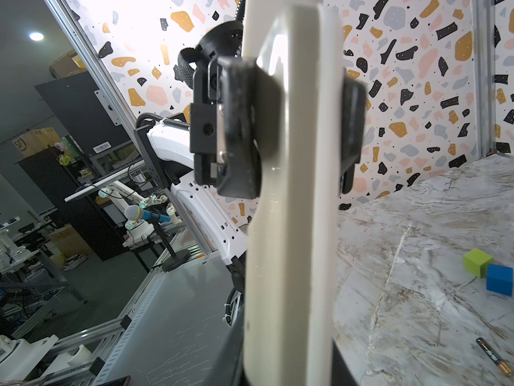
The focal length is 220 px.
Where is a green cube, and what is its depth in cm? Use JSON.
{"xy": [477, 259], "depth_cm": 38.5}
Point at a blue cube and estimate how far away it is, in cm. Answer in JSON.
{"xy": [499, 283], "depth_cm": 34.8}
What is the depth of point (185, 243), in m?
0.976
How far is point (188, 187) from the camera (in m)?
0.425
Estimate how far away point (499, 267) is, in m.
0.359
